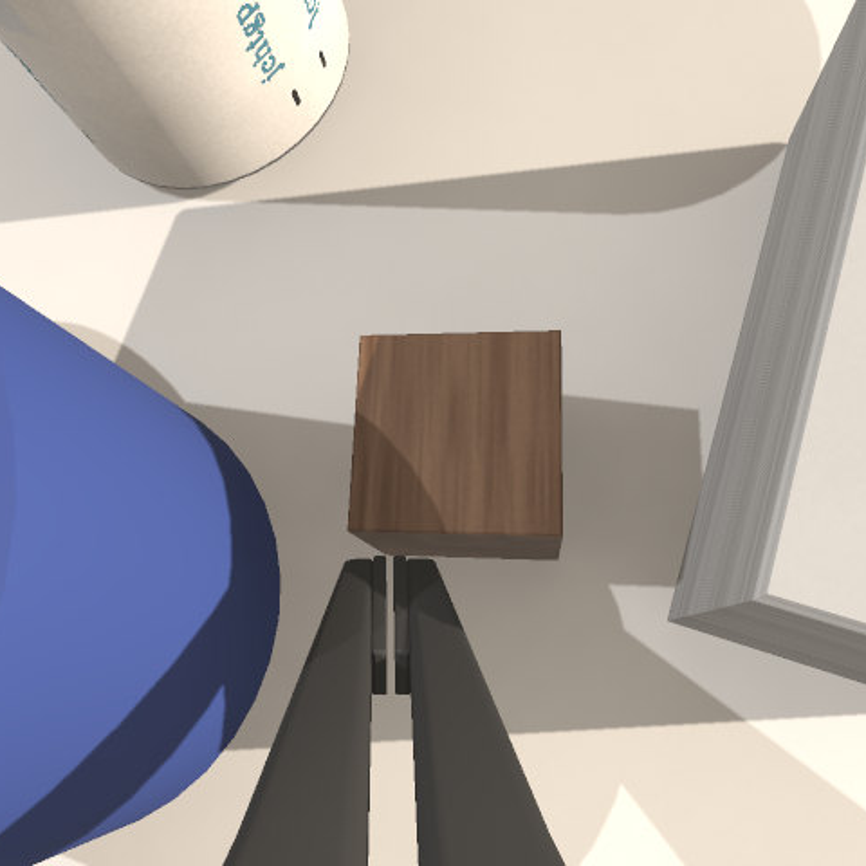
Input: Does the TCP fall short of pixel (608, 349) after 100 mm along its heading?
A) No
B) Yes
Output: A) No
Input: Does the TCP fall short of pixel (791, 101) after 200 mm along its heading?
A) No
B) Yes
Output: A) No
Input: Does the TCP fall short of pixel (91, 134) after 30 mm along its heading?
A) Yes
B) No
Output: A) Yes
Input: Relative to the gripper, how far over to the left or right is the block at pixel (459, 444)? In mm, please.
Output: Right 10 mm.
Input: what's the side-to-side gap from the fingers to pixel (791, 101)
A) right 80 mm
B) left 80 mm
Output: A) right 80 mm
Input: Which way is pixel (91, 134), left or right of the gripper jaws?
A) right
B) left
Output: B) left
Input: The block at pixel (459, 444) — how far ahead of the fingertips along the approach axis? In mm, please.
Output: 8 mm.
